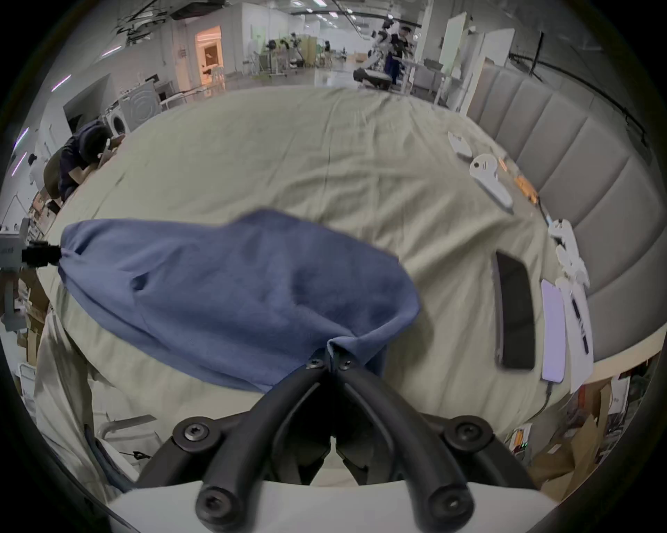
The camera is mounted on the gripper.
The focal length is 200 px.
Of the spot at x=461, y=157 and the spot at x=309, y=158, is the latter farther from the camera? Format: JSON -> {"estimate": false}
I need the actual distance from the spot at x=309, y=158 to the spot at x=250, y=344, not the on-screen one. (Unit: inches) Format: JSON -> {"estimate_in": 11.0}
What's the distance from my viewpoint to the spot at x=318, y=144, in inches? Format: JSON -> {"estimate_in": 12.3}
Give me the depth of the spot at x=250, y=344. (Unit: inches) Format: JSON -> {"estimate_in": 5.7}
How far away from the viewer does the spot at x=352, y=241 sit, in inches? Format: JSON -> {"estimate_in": 8.2}
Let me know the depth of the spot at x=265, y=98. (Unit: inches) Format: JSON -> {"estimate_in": 19.8}
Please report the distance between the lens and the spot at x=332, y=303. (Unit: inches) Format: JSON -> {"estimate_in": 6.6}
